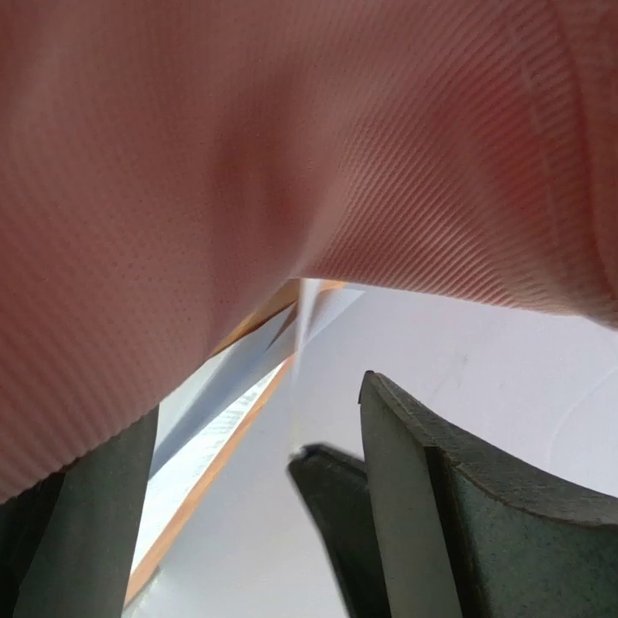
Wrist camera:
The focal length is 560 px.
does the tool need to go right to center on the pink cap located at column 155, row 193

nope

